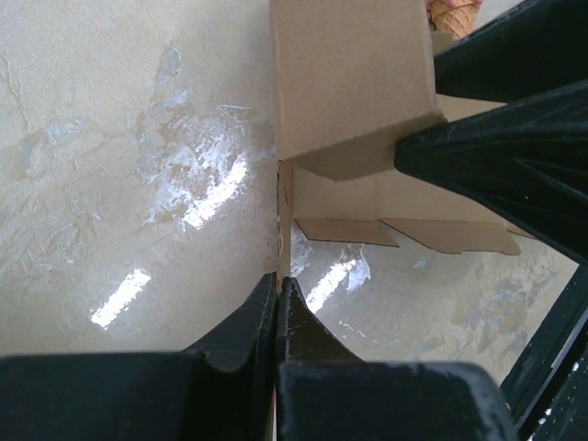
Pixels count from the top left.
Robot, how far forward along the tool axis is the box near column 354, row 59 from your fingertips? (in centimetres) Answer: 3.7 cm
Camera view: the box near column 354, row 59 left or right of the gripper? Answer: right
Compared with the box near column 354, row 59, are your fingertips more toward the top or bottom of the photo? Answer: bottom
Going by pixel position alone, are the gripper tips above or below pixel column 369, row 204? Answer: below
